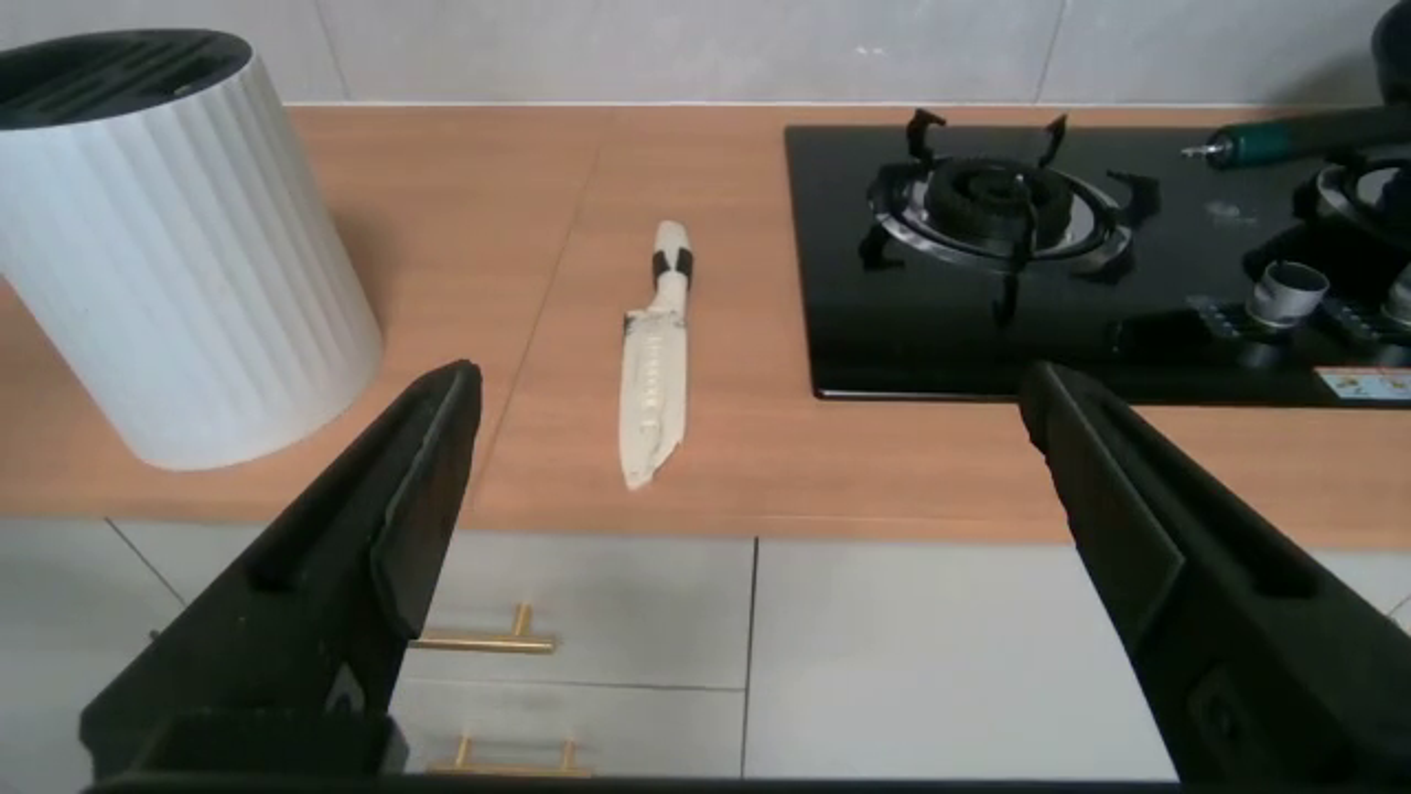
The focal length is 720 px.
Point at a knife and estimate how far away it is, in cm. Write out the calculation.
Location: (653, 327)
Opposite edges: (624, 353), (684, 356)
Size in pixels = sqrt((684 - 624)**2 + (356 - 353)**2) = 60 px
Physical size ~ 3.8 cm
Distance from the camera = focal length * physical size / size in pixels = 720 * 3.8 / 60 = 45.6 cm
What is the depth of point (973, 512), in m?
0.387
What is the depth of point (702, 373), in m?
0.460
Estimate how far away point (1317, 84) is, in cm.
79.0
